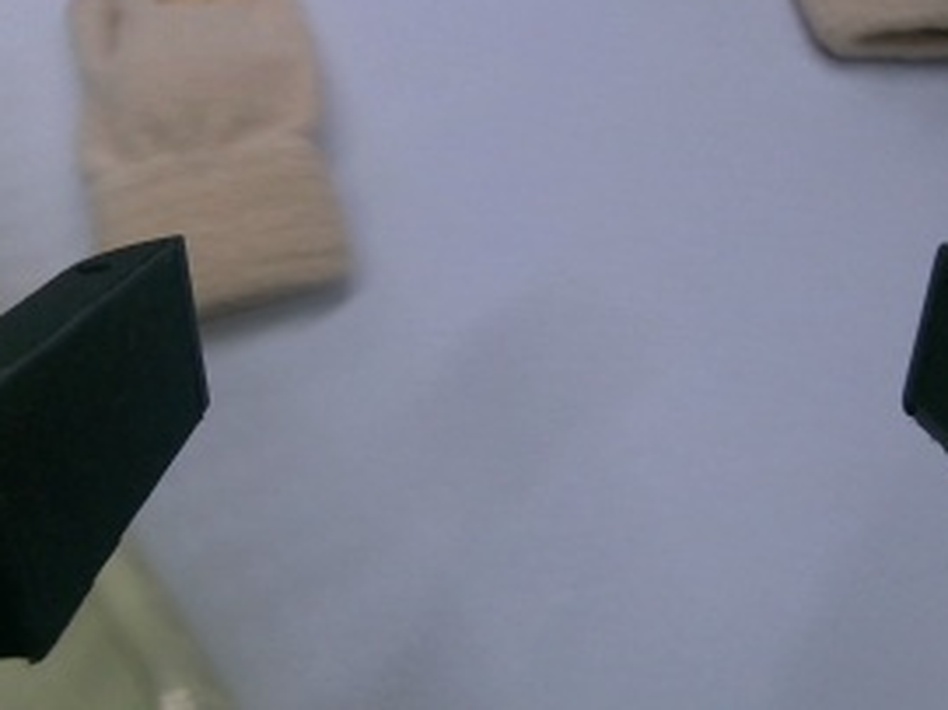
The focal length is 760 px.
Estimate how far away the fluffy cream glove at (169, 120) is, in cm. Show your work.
Actual size ≈ 7.5 cm
Edges: (80, 135), (315, 96)
Apparent size = √((315 - 80)² + (135 - 96)²) = 238 px
Depth = focal length × actual size / apparent size = 760 × 7.5 / 238 = 23.9 cm
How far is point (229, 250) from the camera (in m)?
0.22
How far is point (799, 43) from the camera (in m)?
0.33
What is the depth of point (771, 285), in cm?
25.4
